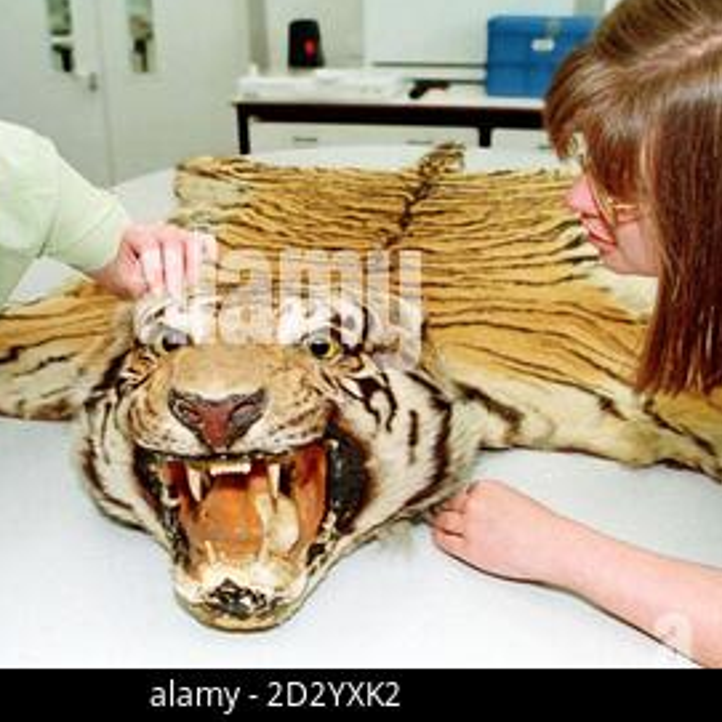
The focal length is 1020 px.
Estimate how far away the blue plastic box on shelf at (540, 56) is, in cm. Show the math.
Edge pixels: (486, 24), (595, 24)
Actual size ≈ 33.6 cm
Size in the image = 595 - 486 = 109 px
Distance = focal length × actual size / size in the image = 1020 × 33.6 / 109 = 314.4 cm
